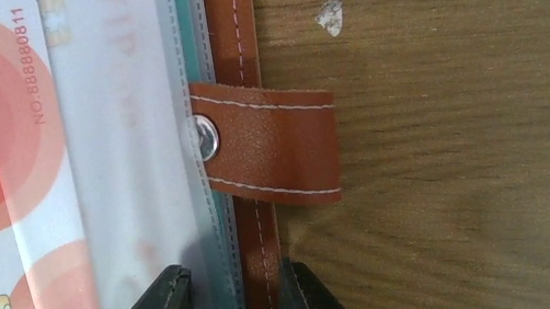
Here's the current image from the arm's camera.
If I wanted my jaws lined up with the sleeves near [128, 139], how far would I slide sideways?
Looks like 0.023 meters to the left.
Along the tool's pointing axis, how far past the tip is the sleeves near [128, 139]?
Something like 0.012 meters.
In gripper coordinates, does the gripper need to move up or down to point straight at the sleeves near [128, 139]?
Shift up.
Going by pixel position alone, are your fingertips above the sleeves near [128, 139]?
No.
